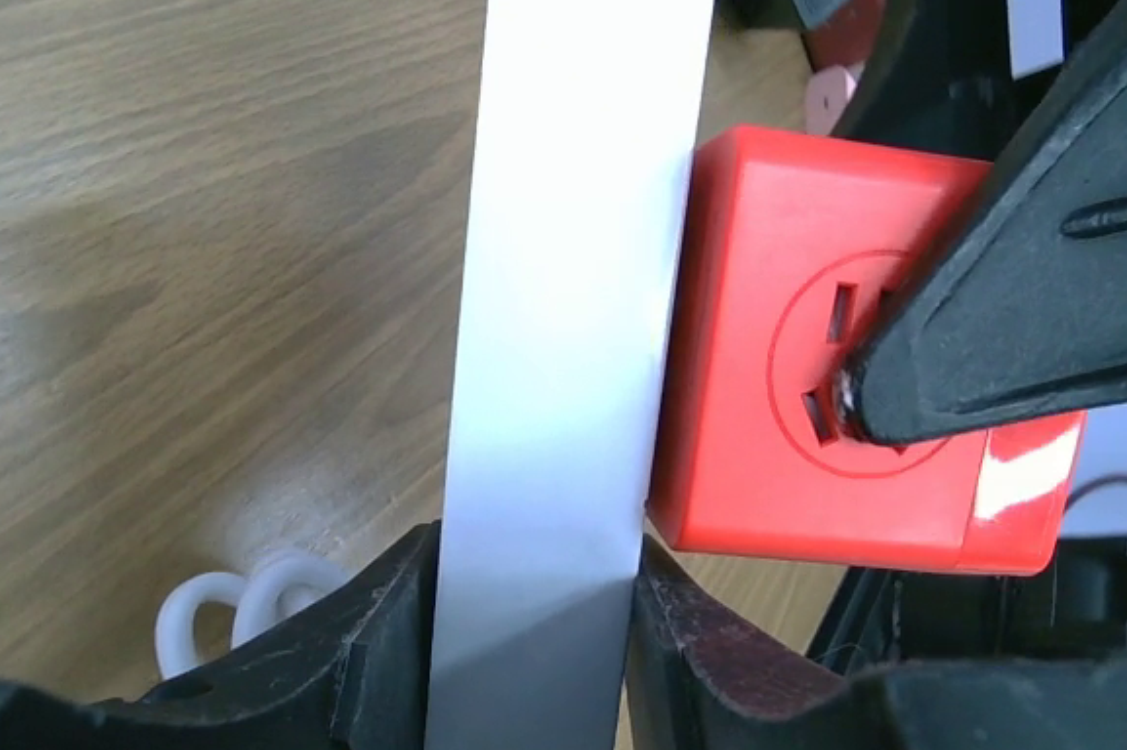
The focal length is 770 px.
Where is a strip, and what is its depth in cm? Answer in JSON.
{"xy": [592, 61], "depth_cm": 10.0}
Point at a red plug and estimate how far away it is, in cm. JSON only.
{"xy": [805, 227], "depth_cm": 9.6}
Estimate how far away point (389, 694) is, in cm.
10.1
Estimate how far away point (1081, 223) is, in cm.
9.6
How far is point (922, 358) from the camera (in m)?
0.096
